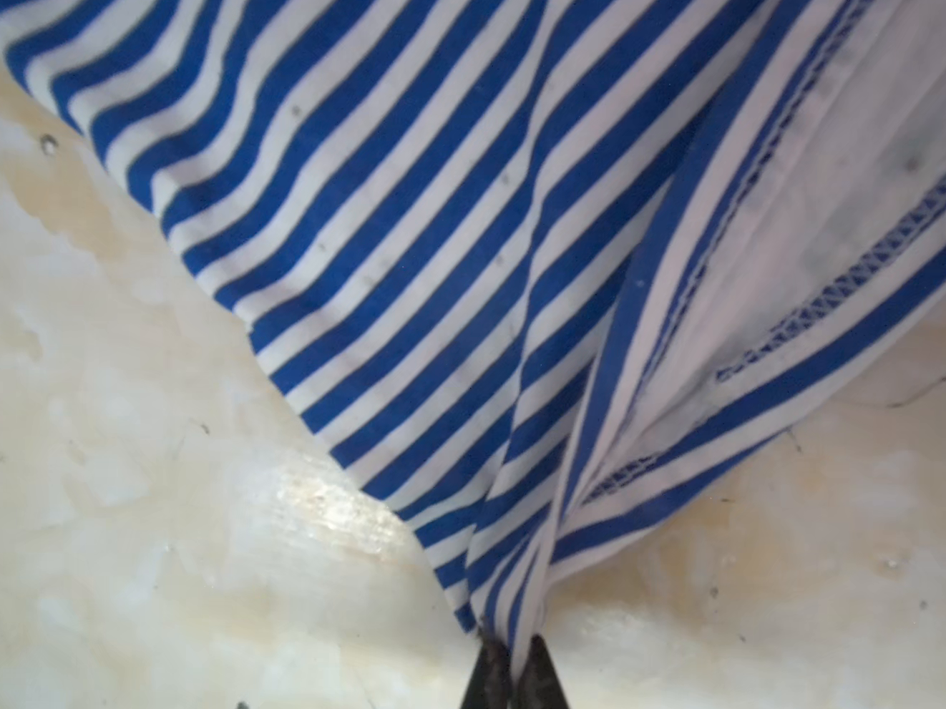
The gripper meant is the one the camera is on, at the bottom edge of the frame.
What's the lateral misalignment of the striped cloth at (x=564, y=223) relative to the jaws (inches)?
right 0.4 in
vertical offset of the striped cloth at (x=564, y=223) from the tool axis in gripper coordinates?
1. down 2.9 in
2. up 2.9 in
2. up 2.9 in
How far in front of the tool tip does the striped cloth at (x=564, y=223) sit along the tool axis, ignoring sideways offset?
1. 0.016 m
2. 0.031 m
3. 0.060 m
2. 0.031 m
